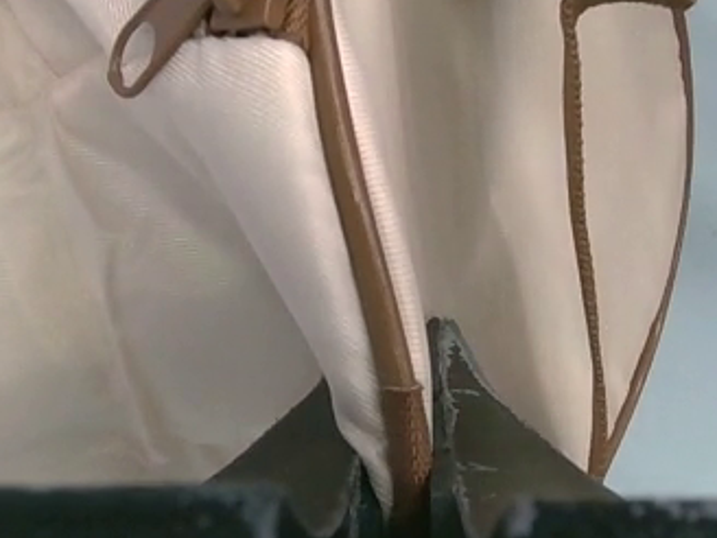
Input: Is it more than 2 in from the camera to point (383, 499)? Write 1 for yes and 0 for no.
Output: 1
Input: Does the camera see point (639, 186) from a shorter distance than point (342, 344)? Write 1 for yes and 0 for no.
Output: 0
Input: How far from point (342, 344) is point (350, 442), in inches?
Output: 0.4
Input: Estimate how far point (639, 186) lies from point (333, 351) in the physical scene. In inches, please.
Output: 4.9
